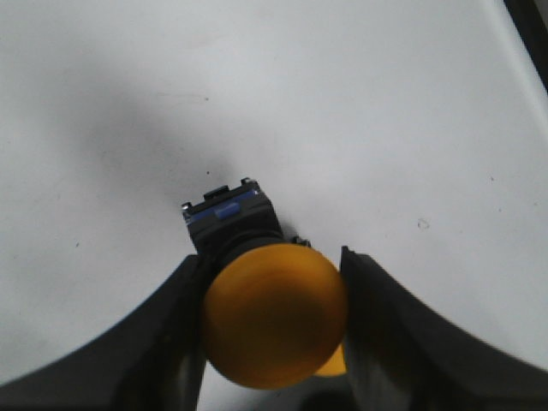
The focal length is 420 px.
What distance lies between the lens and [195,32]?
0.20 metres

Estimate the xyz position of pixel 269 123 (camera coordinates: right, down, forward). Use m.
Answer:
(-0.003, -0.033, 0.220)

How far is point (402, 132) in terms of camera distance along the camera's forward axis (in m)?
0.24

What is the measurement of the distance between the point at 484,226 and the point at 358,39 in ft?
0.48

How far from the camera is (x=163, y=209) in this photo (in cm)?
21.2

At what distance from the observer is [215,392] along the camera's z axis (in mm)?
242

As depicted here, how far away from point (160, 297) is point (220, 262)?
0.04m

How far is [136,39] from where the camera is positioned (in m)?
0.19

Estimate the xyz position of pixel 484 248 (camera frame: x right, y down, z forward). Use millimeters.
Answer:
(138, 41, 279)

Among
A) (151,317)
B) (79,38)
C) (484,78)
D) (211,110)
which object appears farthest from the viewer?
(484,78)

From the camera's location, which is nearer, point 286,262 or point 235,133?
point 286,262

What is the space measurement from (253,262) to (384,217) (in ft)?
0.54

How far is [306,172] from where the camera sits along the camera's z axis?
0.23m

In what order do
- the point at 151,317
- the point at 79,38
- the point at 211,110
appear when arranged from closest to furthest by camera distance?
the point at 151,317 → the point at 79,38 → the point at 211,110

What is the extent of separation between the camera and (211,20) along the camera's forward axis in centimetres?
20.1

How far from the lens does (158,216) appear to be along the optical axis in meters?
0.21

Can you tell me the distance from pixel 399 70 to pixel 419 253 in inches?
4.43

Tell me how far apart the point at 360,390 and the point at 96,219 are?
0.492 feet

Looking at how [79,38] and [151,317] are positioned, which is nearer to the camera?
[151,317]

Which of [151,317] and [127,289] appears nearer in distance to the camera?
[151,317]

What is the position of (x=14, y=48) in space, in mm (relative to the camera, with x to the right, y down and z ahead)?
(-110, -59, 179)

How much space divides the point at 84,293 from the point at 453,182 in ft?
0.72

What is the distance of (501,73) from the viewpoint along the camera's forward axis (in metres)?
0.26
